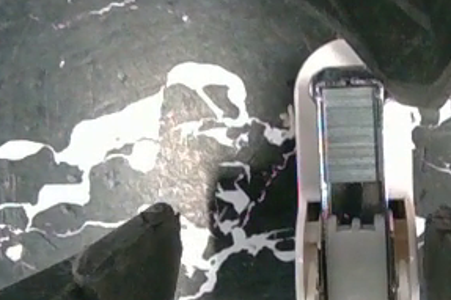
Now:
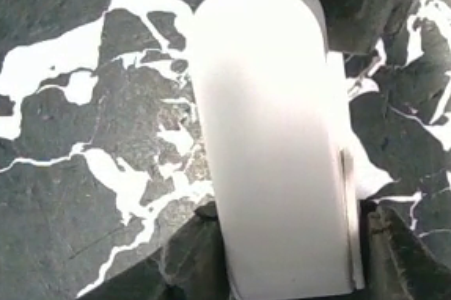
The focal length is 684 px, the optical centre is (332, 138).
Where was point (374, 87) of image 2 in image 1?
[412, 145]
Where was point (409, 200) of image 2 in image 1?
hidden
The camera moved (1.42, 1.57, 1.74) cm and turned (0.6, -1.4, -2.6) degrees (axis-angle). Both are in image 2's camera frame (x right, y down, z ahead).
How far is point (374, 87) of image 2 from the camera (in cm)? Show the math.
In image 1: (412, 145)
Lens distortion: small
Corrected for the turn = (412, 145) rotated by (-0.6, 1.4, 2.6) degrees = (428, 156)
Parallax in y = 156 − 87 = 69 px
Pixels from centre = 156 − 138 = 18 px
Depth = (focal length × move down − pixels from centre × move ahead) / parallax = (684 × 1.57 − 18 × 1.74) / 69 = (1073.88 − 31.32) / 69 = 1042.56 / 69 = 15.1 cm
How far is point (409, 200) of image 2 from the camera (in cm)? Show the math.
In image 1: hidden, so can't triangulate
Estimated depth ≈ 15.3 cm
